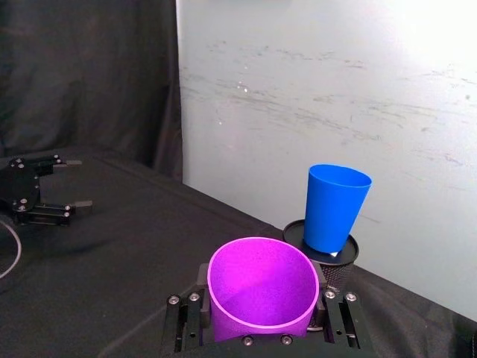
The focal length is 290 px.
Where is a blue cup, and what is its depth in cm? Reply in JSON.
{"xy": [338, 189], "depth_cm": 27.4}
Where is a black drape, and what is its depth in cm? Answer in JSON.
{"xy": [90, 72], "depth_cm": 74.8}
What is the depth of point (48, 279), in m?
0.36
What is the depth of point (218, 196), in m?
1.01
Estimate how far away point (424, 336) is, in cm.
34.0
